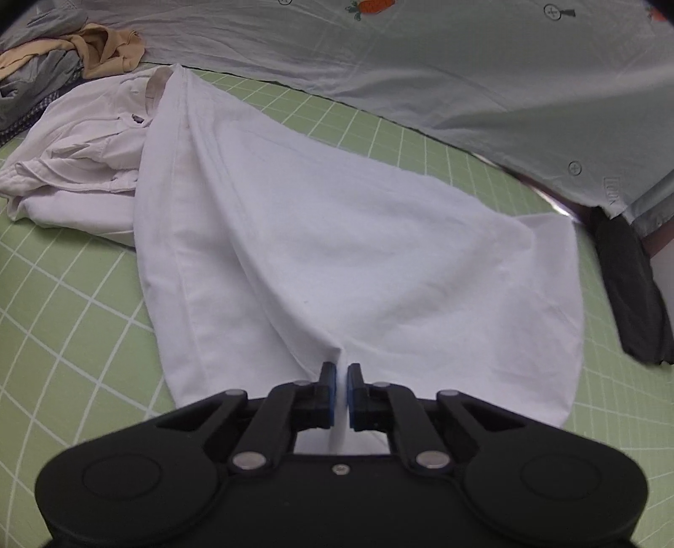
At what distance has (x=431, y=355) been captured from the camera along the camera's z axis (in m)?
0.19

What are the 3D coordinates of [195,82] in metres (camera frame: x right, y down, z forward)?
(-0.169, -0.241, 0.271)

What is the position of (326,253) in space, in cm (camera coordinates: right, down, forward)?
(-1.2, -2.6, 20.5)

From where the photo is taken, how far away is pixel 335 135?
0.36 metres

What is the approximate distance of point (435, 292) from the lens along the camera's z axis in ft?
0.68

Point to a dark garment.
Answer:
(636,295)

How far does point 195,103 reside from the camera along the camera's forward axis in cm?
24.4

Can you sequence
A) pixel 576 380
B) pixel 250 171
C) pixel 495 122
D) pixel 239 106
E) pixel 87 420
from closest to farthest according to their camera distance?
1. pixel 87 420
2. pixel 576 380
3. pixel 250 171
4. pixel 239 106
5. pixel 495 122

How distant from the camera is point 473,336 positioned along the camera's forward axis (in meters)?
0.20

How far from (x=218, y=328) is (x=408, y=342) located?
0.380 ft

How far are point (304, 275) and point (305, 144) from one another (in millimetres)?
166

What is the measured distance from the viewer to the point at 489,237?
0.734 ft

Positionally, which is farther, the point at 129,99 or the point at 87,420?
the point at 129,99

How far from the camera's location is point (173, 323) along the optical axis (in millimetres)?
163

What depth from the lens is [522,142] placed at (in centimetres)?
43.0

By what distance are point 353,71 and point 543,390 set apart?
1.657 ft

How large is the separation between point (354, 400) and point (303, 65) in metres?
0.53

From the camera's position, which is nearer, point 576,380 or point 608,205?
point 576,380
